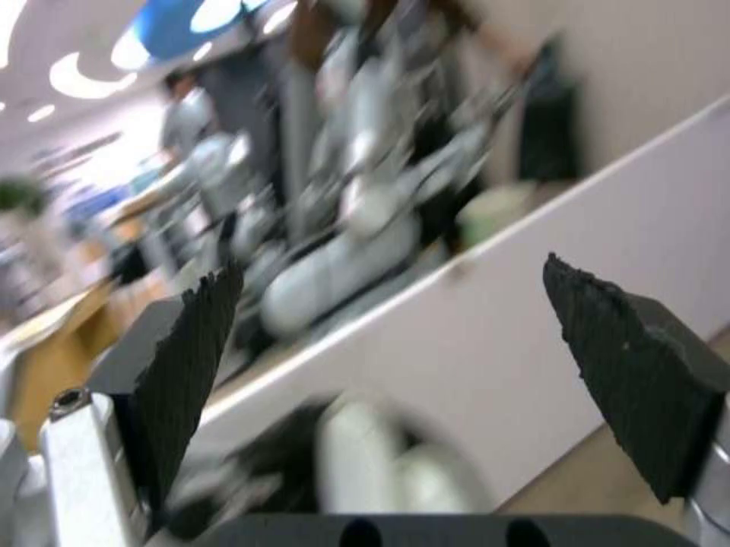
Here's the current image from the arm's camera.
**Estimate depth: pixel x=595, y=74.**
Approximately 117.1 cm

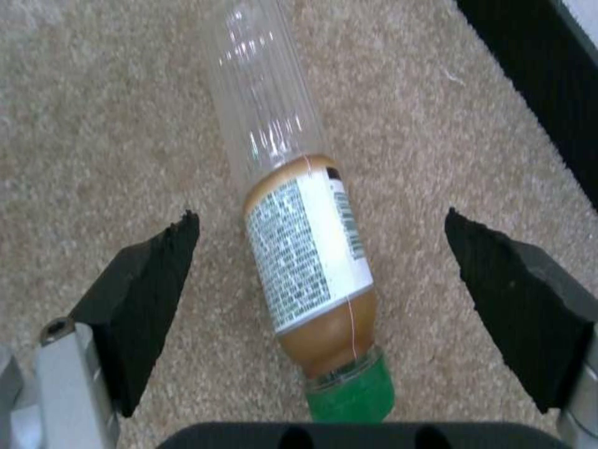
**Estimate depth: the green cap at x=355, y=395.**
Approximately 12.5 cm

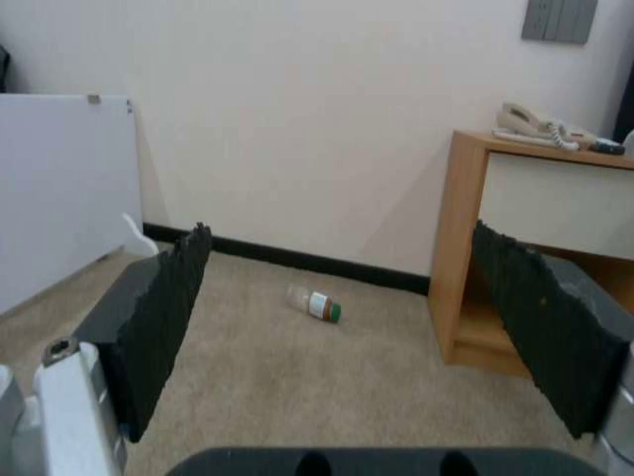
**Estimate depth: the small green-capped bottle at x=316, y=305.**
Approximately 94.4 cm

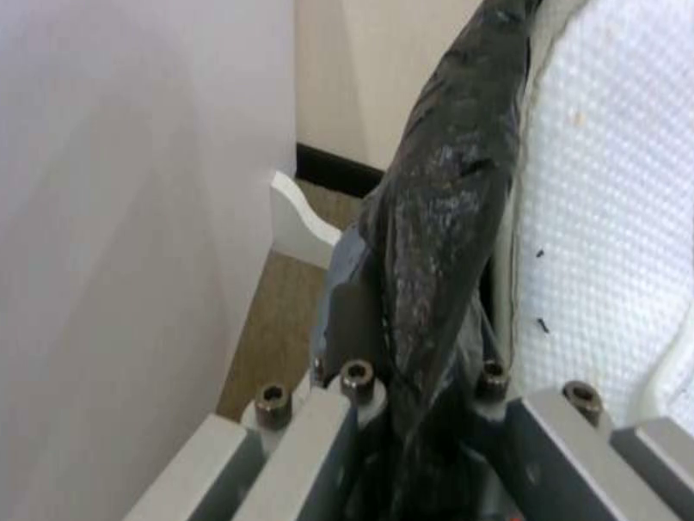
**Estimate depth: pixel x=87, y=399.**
Approximately 23.9 cm

